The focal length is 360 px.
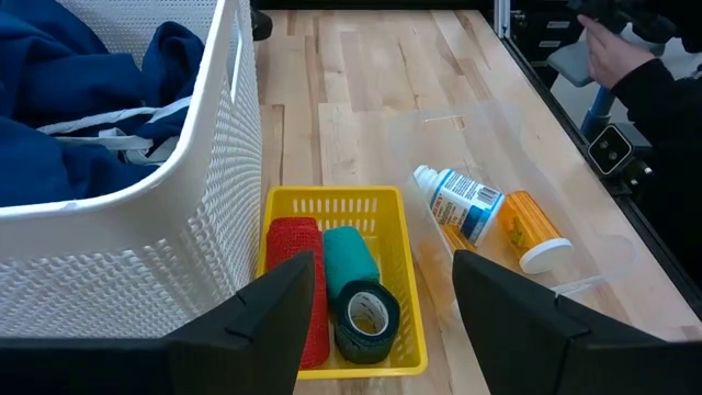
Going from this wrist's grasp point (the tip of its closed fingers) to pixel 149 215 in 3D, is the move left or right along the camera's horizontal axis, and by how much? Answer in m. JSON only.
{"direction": "left", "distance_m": 0.070}

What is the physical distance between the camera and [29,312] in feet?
0.454

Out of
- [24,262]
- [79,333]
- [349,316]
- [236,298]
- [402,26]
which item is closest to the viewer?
[236,298]

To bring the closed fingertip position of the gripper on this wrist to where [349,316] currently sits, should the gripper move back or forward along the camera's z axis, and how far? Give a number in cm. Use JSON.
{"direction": "forward", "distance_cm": 13.6}

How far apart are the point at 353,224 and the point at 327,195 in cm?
4.0

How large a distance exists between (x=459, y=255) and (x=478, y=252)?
0.870ft

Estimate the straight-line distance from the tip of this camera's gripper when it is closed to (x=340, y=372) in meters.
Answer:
0.145

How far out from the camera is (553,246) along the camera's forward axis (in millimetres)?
304

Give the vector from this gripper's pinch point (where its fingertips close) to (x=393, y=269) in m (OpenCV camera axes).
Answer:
(0.023, 0.037, 0.189)

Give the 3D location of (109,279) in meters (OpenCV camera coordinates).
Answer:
(-0.089, 0.028, 0.127)

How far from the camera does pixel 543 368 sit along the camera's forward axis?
0.209ft

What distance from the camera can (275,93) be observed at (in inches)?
19.74

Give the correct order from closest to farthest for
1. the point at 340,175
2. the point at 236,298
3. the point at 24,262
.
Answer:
the point at 236,298
the point at 24,262
the point at 340,175

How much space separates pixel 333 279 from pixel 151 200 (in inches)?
7.53

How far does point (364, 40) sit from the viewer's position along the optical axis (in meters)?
0.604

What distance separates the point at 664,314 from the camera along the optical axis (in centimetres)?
32.3

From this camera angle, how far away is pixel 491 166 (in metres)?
0.433

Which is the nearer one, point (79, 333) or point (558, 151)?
point (79, 333)

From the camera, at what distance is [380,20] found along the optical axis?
65.0 cm

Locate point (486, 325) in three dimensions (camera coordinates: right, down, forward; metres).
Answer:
(0.032, 0.029, 0.084)

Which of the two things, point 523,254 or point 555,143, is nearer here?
point 523,254

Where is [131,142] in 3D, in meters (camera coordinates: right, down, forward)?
(-0.167, -0.045, 0.264)

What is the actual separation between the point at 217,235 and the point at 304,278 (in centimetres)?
6.4

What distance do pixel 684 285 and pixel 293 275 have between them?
427mm

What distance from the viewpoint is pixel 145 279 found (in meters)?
0.130

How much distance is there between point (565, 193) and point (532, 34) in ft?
1.640

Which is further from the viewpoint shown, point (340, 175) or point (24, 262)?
point (340, 175)
